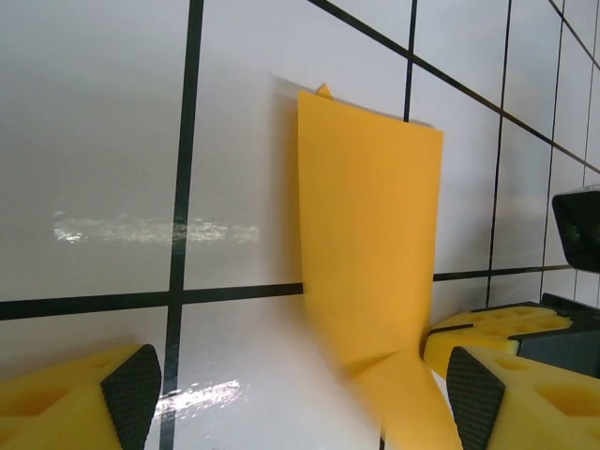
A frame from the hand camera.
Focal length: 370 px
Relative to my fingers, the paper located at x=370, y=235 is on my right.
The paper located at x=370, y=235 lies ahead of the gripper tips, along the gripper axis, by 65mm.
